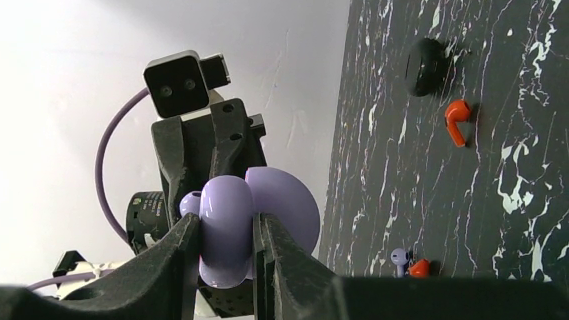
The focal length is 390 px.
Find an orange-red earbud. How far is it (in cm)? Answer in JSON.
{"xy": [459, 111], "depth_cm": 27.0}
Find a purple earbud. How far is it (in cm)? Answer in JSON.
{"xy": [399, 255], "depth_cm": 35.5}
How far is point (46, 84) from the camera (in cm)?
79.6
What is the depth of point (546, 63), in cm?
20.3
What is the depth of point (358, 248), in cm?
52.3
